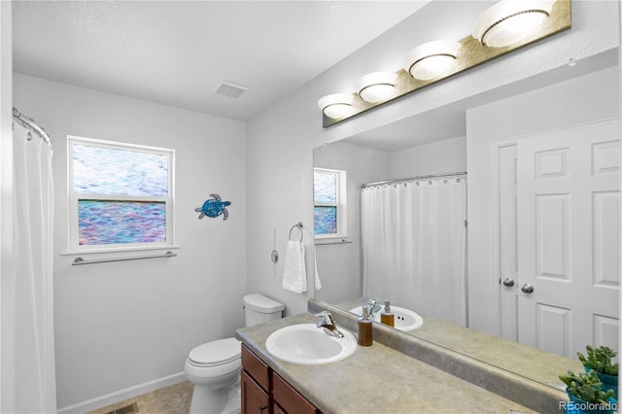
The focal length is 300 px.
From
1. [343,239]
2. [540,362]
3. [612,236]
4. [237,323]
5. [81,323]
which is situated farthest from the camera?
[237,323]

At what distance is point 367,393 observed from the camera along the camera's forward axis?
1.10 meters

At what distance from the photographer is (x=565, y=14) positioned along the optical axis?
3.21ft

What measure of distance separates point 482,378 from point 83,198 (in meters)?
2.78

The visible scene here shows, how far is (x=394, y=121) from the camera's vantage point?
61.6 inches

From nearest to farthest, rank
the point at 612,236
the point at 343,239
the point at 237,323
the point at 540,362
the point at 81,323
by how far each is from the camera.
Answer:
the point at 612,236, the point at 540,362, the point at 343,239, the point at 81,323, the point at 237,323

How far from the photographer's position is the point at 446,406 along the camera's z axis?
1009 mm

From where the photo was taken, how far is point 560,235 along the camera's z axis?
0.99 m

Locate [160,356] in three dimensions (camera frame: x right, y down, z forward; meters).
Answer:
(-1.28, 1.27, 2.58)

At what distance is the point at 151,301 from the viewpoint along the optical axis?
8.34ft

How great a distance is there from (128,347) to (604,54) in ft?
10.6

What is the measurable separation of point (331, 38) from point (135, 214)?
208 centimetres

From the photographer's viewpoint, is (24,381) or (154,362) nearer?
(24,381)

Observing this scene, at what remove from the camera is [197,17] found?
60.0 inches

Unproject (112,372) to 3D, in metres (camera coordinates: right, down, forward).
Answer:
(-1.56, 1.30, 2.37)

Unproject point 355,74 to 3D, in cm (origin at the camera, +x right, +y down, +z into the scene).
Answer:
(27, -80, 182)

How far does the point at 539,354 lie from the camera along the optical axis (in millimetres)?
1056

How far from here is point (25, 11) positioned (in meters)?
1.44

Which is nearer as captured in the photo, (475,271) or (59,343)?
(475,271)

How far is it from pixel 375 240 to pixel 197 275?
1.83 metres

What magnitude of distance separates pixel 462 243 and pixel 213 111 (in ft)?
7.84

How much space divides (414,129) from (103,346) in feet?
8.89

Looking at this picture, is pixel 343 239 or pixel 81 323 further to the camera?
pixel 81 323
